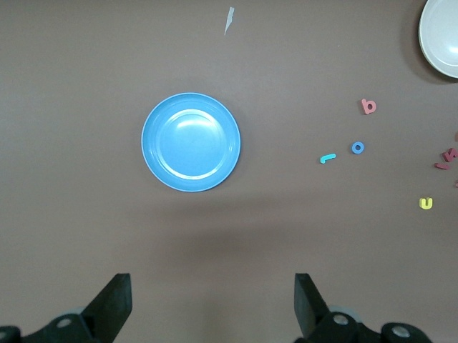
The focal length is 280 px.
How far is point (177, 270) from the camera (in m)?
0.61
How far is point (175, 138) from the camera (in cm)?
57.0
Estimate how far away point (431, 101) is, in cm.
56.9
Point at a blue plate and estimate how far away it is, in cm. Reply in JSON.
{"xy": [189, 135], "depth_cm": 57.0}
